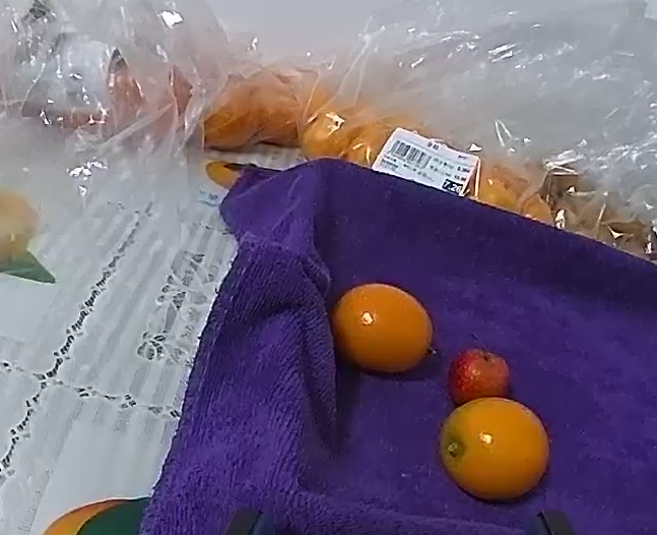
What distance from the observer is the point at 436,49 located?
40.4 cm

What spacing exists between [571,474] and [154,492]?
0.146m

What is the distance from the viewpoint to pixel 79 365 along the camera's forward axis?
0.194 metres

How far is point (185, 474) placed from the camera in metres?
0.150

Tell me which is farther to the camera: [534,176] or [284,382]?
[534,176]

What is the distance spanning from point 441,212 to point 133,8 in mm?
193

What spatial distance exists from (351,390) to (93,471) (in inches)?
3.66

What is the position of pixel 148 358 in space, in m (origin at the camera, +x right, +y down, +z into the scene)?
(-0.062, 0.029, 0.206)

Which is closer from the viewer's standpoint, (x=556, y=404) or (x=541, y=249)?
(x=556, y=404)

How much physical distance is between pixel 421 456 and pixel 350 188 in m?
0.141

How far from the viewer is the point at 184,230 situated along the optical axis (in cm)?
28.2

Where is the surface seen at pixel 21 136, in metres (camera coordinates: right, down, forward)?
(-0.144, -0.065, 0.264)

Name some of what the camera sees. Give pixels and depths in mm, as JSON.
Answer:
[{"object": "small red fruit", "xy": [479, 374], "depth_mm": 214}]

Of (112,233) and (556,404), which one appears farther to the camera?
(112,233)

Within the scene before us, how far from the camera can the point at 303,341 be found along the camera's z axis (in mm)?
183

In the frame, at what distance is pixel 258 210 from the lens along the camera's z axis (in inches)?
11.29

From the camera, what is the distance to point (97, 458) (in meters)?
0.164

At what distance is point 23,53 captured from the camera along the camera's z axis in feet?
0.910
